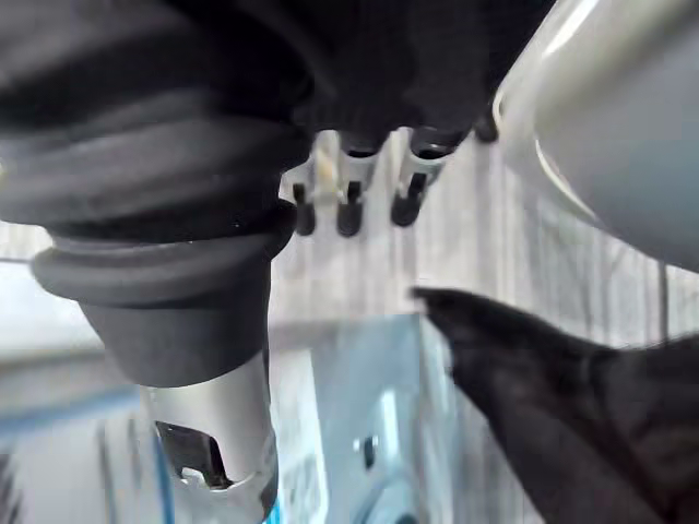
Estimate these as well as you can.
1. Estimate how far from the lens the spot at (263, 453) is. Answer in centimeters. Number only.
8.2
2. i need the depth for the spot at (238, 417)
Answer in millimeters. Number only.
73
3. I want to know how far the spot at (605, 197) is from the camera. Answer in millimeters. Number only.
151
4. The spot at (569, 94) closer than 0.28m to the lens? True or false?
True.
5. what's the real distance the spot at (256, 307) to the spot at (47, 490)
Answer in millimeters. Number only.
155
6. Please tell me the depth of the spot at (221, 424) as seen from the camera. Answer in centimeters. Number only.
7.1
